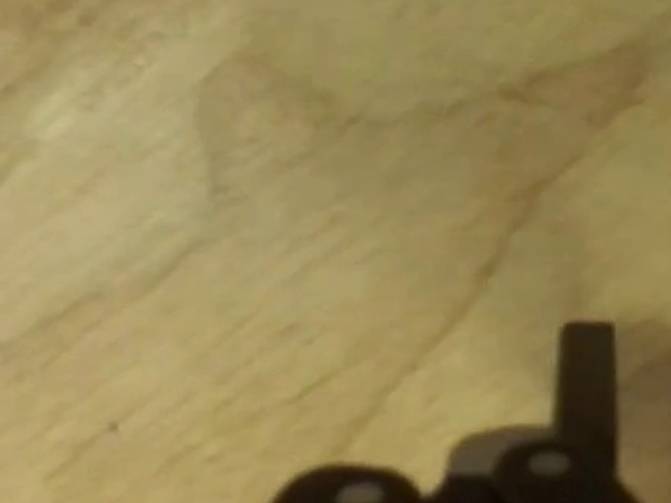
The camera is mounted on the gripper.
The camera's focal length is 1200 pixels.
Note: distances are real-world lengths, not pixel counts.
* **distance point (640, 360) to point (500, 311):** 0.02 meters
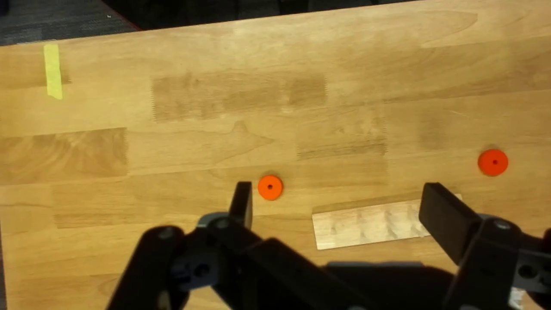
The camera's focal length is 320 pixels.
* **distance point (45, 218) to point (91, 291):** 0.14 meters
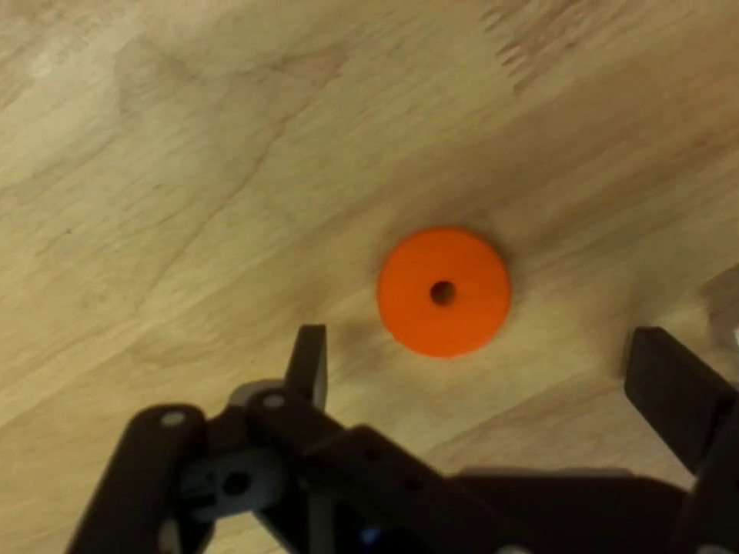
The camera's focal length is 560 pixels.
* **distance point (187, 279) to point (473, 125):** 0.09 meters
